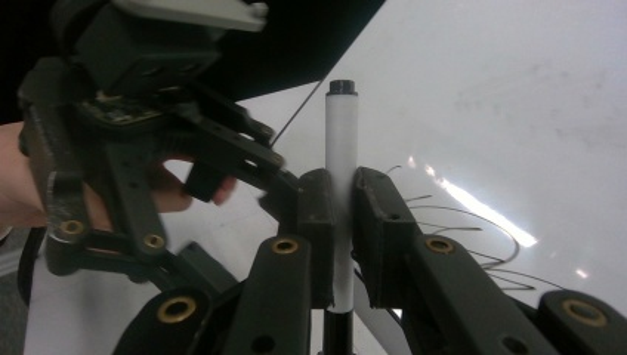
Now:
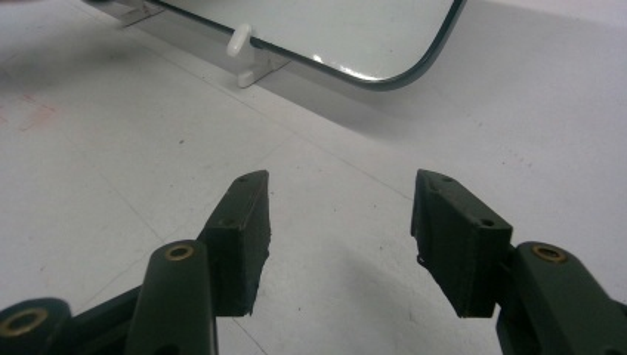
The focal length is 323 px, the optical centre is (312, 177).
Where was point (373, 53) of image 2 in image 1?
out of view
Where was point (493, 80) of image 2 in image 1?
out of view
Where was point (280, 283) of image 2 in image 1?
out of view
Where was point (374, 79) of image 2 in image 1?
out of view
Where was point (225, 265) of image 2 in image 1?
on the gripper
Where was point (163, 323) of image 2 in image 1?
on the gripper
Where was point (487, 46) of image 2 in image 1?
out of view
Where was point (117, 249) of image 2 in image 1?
out of view
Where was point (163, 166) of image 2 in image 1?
out of view
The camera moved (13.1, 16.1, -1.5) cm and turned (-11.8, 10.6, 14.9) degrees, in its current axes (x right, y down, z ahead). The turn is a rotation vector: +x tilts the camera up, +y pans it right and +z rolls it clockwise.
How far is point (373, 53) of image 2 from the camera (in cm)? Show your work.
In image 1: out of view, so can't triangulate
Estimated depth ≈ 16.9 cm
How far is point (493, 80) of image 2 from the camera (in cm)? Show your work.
In image 1: out of view, so can't triangulate
Estimated depth ≈ 21.0 cm
